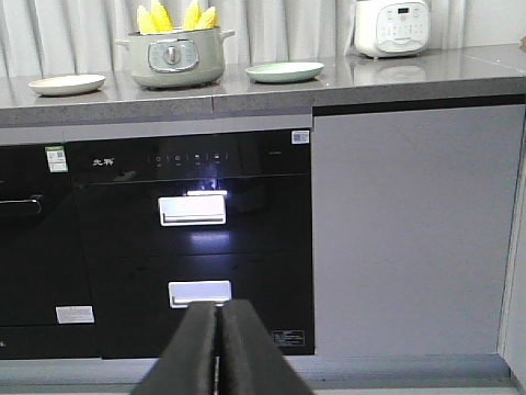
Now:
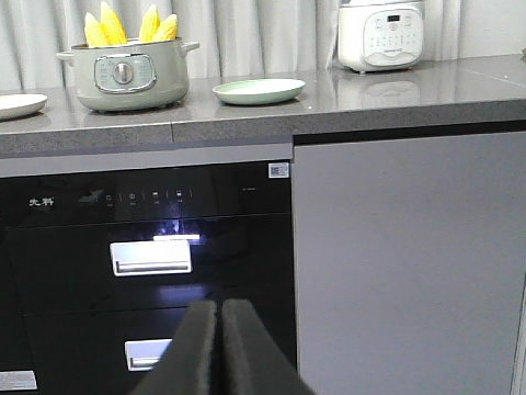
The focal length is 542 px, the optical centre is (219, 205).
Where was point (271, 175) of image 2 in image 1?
[294, 141]
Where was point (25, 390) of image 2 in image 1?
[84, 323]
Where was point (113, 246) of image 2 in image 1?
[161, 200]
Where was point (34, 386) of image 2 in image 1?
[91, 320]
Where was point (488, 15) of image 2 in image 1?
[490, 9]
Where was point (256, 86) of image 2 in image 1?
[282, 67]
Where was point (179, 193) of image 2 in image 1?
[216, 156]
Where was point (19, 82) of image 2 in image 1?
[73, 67]
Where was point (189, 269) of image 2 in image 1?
[223, 221]
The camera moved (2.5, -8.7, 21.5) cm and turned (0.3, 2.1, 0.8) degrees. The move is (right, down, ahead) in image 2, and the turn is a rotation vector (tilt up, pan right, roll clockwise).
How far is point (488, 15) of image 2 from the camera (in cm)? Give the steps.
In image 1: (490, 9)
Lens distortion: small
Without the rotation = (490, 9) rotated by (-0.3, -2.1, -0.8) degrees = (462, 12)
Disparity in x = 462 − 488 = -26 px
Pixels from centre = 462 − 219 = 243 px
Depth = (focal length × move right − pixels from centre × move ahead) / disparity = (542 × 2.5 − 243 × 21.5) / (-26) = (1355 − 5224.5) / (-26) = -3869.5 / (-26) = 148.8 cm
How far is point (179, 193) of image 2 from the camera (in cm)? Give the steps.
In image 1: (216, 156)
Lens distortion: small
Without the rotation = (216, 156) rotated by (-0.3, -2.1, -0.8) degrees = (195, 159)
Disparity in y = 159 − 193 = -34 px
Pixels from centre = 159 − 205 = -46 px
Depth = (focal length × move down − pixels from centre × move ahead) / disparity = (542 × (-8.7) − (-46) × 21.5) / (-34) = (-4715.4 − (-989)) / (-34) = -3726.4 / (-34) = 109.6 cm
